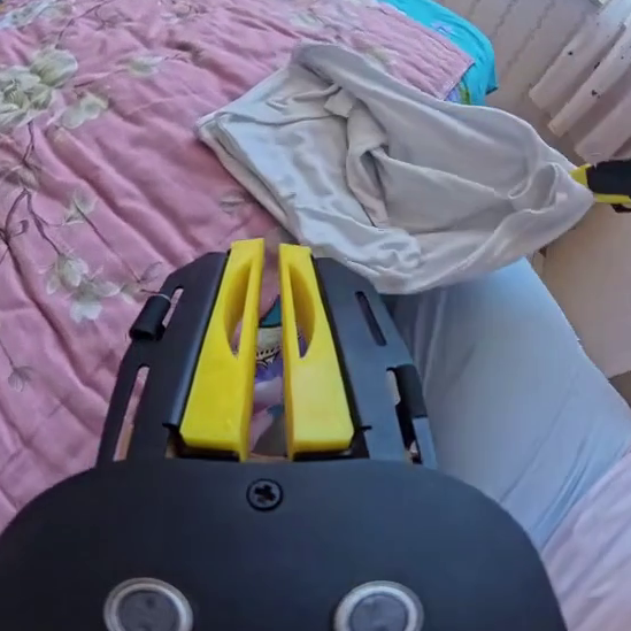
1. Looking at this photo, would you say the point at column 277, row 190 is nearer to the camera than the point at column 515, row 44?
yes
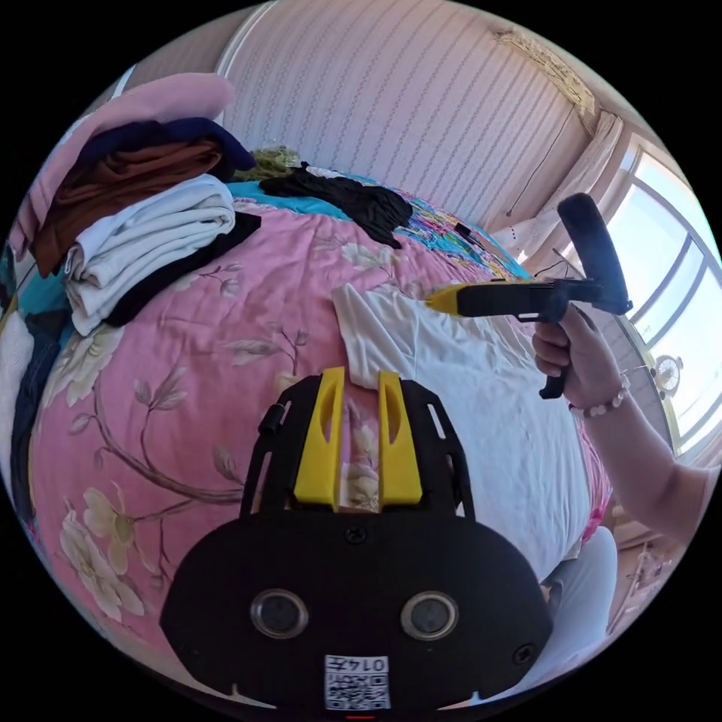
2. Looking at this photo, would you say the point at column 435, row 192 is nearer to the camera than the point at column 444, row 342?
no
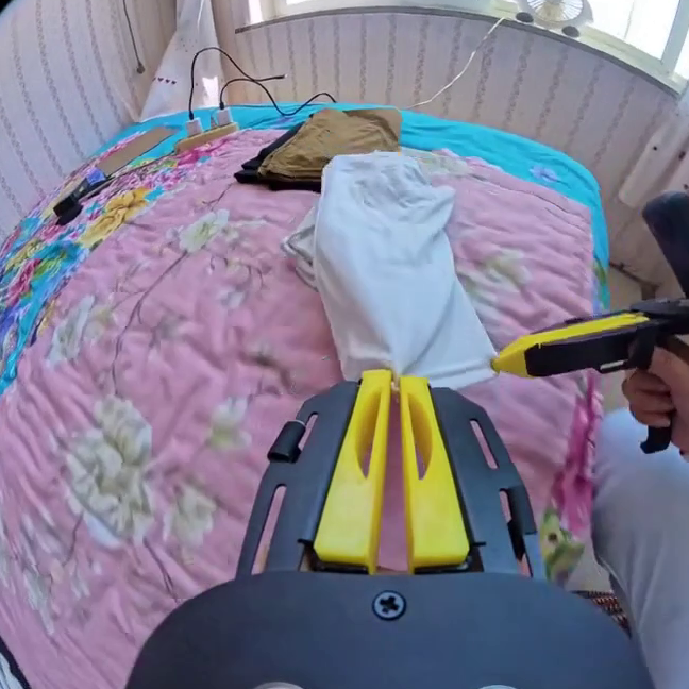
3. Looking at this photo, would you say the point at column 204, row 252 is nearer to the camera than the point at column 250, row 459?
no
